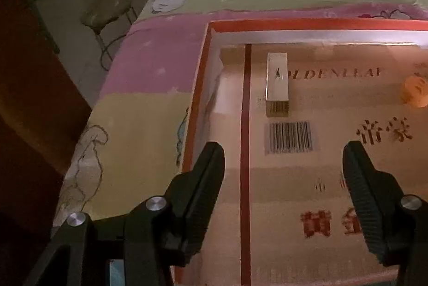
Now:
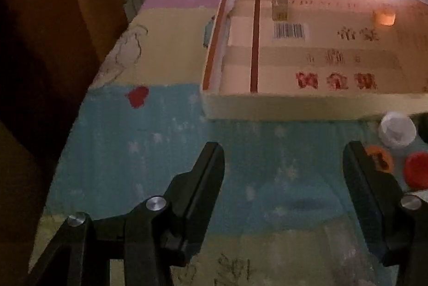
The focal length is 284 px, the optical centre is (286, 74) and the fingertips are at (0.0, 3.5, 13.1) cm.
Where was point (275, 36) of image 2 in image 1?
[271, 149]
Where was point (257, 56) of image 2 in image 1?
[248, 184]
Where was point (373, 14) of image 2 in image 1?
[404, 90]
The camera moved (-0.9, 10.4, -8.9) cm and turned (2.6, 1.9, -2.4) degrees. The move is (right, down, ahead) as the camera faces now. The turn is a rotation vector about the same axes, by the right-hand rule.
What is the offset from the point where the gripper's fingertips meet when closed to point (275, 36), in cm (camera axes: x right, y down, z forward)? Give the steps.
Match in image 1: (271, 149)
Lens distortion: small
Corrected for the turn = (271, 149) rotated by (-2.6, -1.9, 2.4) degrees = (258, 162)
Disparity in y = 162 - 36 = 126 px
Pixels from centre = 162 - 74 = 88 px
Depth = (focal length × move down - pixels from centre × move ahead) / disparity = (284 × 10.4 - 88 × (-8.9)) / 126 = (2953.6 - (-783.2)) / 126 = 3736.8 / 126 = 29.7 cm
Right of the camera = (x - centre x) × depth / focal length = (275 - 286) × 29.7 / 284 = -1.2 cm
Down from the camera = (y - centre y) × depth / focal length = (36 - 74) × 29.7 / 284 = -4.0 cm
Offset = (right, down, depth) - fingertips = (-1.2, -4.0, 29.7) - (0.0, 3.5, 13.1) = (-1.2, -7.5, 16.6) cm
Between the fingers? no
